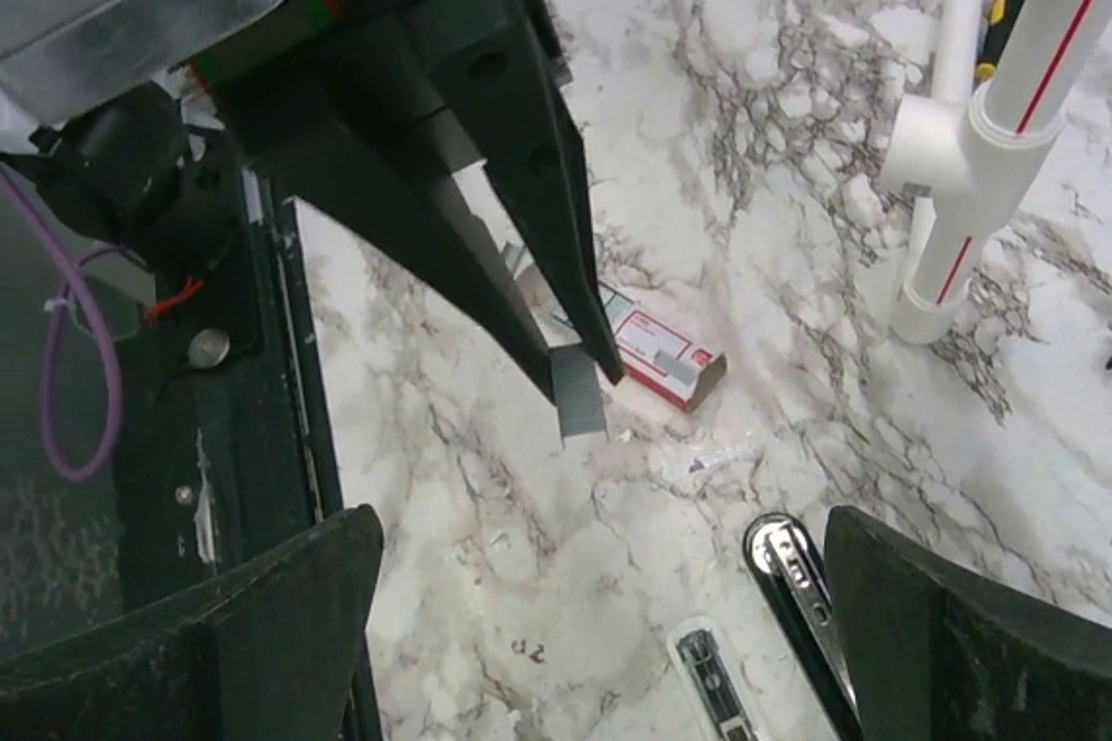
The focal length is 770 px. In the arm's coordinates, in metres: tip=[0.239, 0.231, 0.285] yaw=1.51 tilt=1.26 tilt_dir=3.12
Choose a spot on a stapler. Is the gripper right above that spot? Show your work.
Stapler: at (809, 603)
Where the gripper would land: (690, 655)
Error right in the image ≈ 0.061 m
Error up in the image ≈ 0.022 m
Image right, in the arm's axes = (cos(yaw), sin(yaw)) = (cos(1.51), sin(1.51)) = (0.061, 0.998)
Image up, in the arm's axes = (-sin(yaw), cos(yaw)) = (-0.998, 0.061)
Move = error right × image right + error up × image up = 0.061 × (0.061, 0.998) + 0.022 × (-0.998, 0.061) = (-0.018, 0.062) m
Goal = tip + move = (0.239, 0.231) + (-0.018, 0.062) = (0.221, 0.293) m
Distance to move = √((-0.018)² + 0.062²) = 0.065 m
Lined up (within 0.02 m)? 0.065 ≥ 0.02, so no
